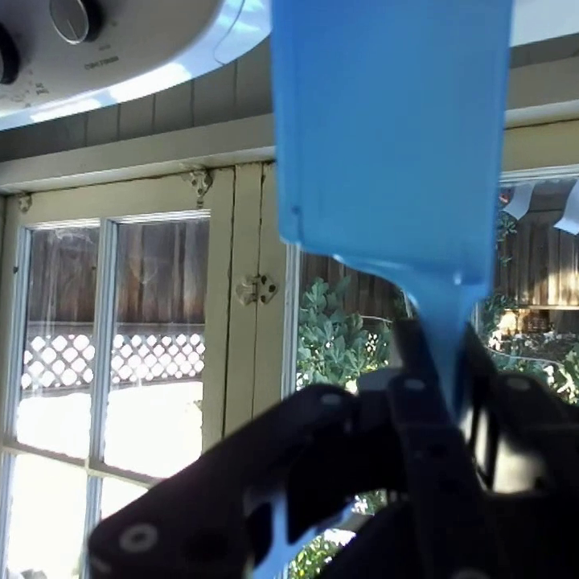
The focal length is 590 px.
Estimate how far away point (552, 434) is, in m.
0.101
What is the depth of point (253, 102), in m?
0.859
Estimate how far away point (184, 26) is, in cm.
53.3
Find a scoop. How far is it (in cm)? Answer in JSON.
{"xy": [393, 136], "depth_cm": 13.9}
